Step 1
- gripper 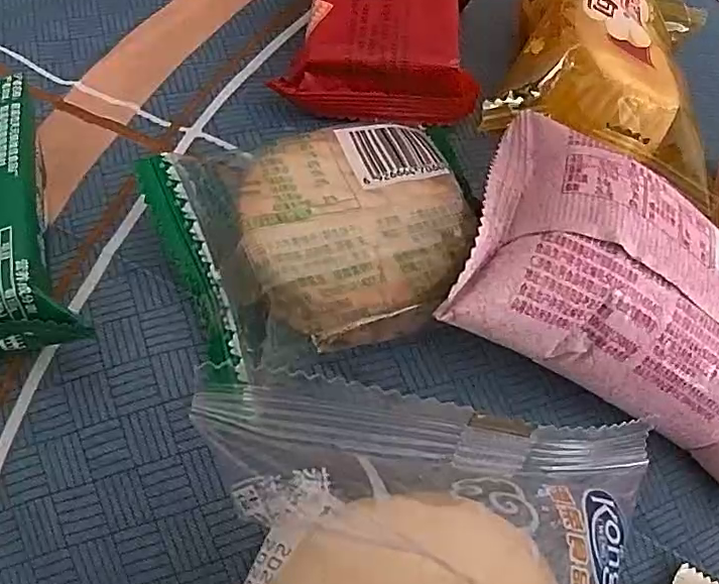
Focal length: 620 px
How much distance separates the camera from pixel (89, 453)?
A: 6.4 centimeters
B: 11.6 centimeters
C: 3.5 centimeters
B
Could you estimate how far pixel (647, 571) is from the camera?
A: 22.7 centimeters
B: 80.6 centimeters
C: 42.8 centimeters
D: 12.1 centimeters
D
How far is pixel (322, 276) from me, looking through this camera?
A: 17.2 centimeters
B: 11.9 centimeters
B
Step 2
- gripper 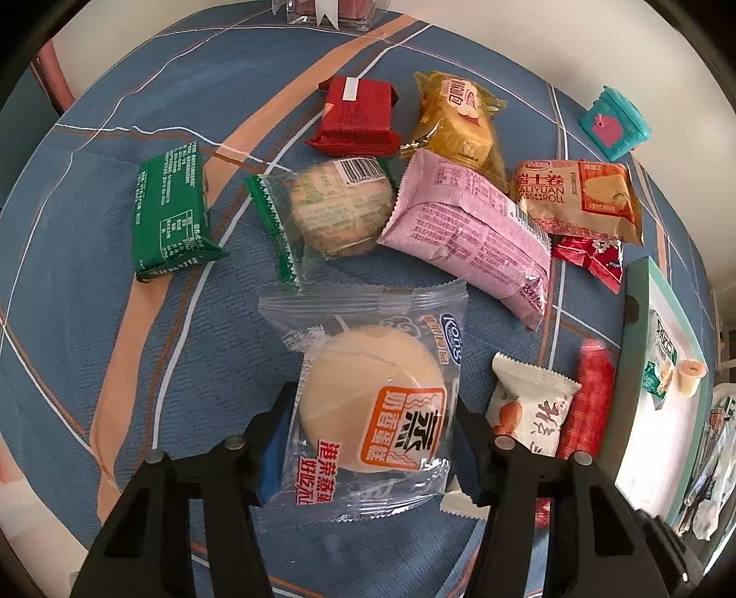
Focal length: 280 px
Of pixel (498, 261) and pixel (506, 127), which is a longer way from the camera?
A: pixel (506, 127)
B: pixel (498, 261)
A
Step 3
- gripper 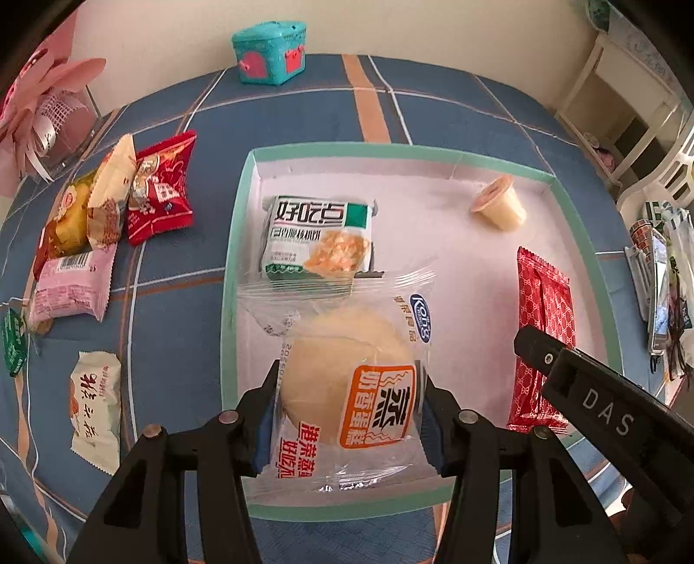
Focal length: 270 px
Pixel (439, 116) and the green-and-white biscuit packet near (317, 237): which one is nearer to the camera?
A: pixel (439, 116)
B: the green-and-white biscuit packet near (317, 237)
B
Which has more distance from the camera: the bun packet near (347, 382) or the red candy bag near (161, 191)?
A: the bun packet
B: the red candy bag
B
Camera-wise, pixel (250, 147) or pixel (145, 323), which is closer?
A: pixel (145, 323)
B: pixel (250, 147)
A
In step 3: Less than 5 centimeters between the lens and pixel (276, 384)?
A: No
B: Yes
A
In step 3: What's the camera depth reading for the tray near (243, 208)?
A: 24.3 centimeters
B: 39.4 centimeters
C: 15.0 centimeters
C
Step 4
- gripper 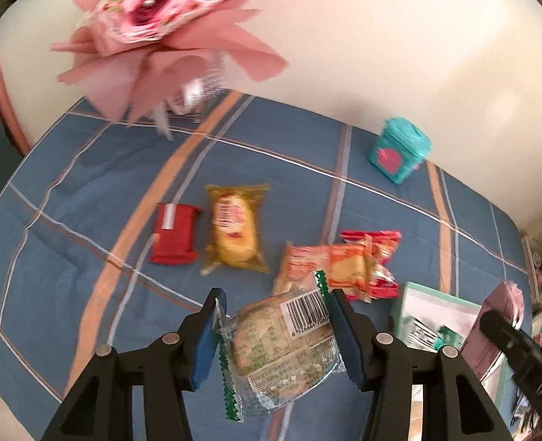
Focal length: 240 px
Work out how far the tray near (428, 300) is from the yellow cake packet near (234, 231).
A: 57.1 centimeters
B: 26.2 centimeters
B
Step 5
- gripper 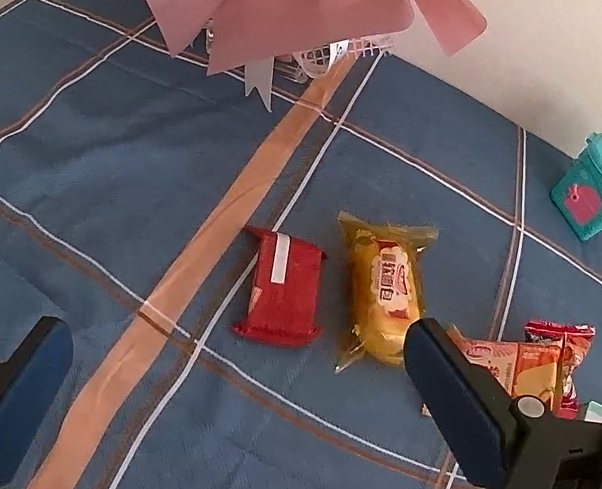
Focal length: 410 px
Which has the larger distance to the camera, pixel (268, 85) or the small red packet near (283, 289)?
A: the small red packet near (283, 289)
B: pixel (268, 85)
B
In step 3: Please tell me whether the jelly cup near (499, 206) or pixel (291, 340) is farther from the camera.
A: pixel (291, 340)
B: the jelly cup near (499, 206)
B
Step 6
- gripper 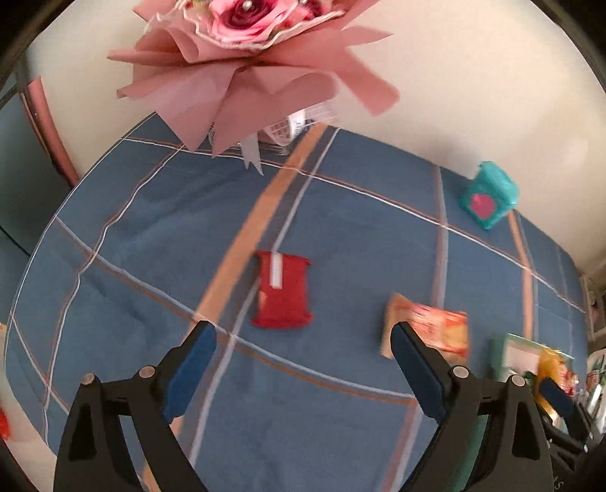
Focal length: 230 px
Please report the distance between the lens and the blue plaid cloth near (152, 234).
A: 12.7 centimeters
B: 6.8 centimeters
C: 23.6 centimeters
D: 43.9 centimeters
C
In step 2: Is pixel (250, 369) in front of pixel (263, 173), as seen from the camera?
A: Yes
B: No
A
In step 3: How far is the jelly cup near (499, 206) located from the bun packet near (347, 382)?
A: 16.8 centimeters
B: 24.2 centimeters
A
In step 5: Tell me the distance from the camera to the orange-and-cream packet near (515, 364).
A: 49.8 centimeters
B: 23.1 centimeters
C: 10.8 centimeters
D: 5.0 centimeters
B
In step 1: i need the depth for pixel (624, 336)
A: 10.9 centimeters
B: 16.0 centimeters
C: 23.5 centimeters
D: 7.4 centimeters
A
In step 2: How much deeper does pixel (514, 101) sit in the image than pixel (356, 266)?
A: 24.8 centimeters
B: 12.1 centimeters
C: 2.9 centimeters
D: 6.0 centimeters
D
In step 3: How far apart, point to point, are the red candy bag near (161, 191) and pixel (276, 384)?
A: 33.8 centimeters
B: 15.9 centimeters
B
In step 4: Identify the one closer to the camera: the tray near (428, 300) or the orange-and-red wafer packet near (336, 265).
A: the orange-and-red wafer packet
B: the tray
A
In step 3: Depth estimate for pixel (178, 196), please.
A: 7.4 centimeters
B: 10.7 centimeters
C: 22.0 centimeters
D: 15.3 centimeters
D
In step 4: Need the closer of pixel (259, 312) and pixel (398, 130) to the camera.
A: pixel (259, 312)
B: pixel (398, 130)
A
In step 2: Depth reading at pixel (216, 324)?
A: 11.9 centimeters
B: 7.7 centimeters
A
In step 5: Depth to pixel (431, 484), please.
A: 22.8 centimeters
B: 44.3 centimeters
A
